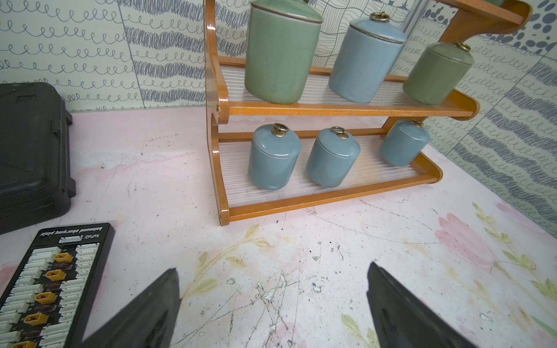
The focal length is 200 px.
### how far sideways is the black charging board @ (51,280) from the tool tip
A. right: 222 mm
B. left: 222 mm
B.

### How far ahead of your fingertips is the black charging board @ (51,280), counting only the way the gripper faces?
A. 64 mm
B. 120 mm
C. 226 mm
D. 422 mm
A.

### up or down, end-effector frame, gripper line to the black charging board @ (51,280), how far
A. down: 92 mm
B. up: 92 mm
A.

